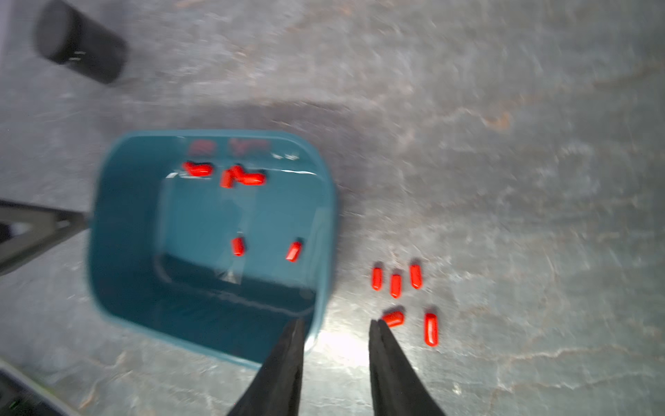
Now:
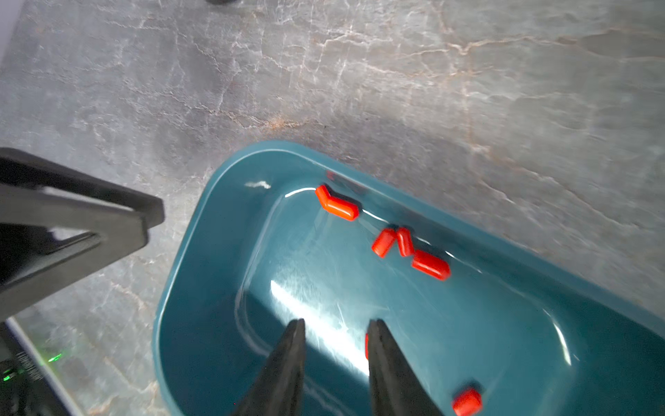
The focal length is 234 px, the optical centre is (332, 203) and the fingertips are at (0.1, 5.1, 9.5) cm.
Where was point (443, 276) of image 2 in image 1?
[262, 181]
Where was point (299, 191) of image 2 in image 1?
[177, 172]
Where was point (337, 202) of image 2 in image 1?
[197, 167]
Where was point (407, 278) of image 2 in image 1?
[246, 194]
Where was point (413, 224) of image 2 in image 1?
[237, 159]
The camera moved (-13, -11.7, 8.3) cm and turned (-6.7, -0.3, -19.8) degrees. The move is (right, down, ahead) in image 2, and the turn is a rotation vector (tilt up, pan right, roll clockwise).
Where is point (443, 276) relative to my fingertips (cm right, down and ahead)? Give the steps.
Match in image 1: (262, 181)
Lens distortion: small
With the camera's turn undone = (262, 181) rotated by (6.7, 0.3, 19.8) degrees = (278, 131)
Parallax in x = 278 - 443 = -165 px
Pixels from centre = 278 - 332 = -54 px
Depth = (focal length × move right - pixels from centre × move ahead) / parallax = (234 × (-13) - (-54) × 8.3) / (-165) = (-3042 - (-448.2)) / (-165) = -2593.8 / (-165) = 15.7 cm
Right of the camera ≈ 7.4 cm
Down from the camera ≈ 4.6 cm
From the fingertips = (right, down, depth) - fingertips = (7.4, 4.6, 15.7) - (0.1, 5.1, 9.5) = (7.3, -0.5, 6.2) cm
Between the fingers? no
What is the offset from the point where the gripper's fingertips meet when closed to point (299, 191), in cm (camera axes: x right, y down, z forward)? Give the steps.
Match in image 1: (177, 172)
Lens distortion: small
With the camera's turn undone = (177, 172) rotated by (6.7, 0.3, 19.8) degrees = (198, 92)
Parallax in x = 198 - 299 = -101 px
Pixels from centre = 198 - 332 = -134 px
Depth = (focal length × move right - pixels from centre × move ahead) / parallax = (234 × (-13) - (-134) × 8.3) / (-101) = (-3042 - (-1112.2)) / (-101) = -1929.8 / (-101) = 19.1 cm
Right of the camera = (x - centre x) × depth / focal length = (299 - 332) × 19.1 / 234 = -2.7 cm
Down from the camera = (y - centre y) × depth / focal length = (191 - 203) × 19.1 / 234 = -1.0 cm
From the fingertips = (right, down, depth) - fingertips = (-2.7, -1.0, 19.1) - (0.1, 5.1, 9.5) = (-2.8, -6.1, 9.6) cm
Between the fingers? no
